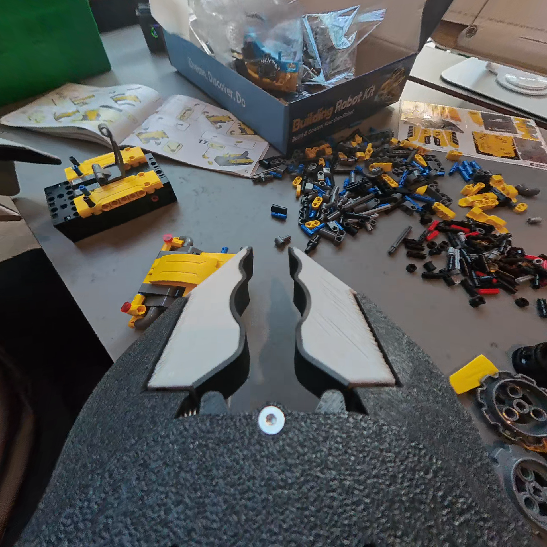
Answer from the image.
From the viewpoint of this photo, the green bin at (44, 44) is 33.2 centimeters away.
The point at (14, 502) sits 18.2 centimeters from the camera.
The open blue kit box at (236, 89) appears at a camera distance of 29.2 centimeters.
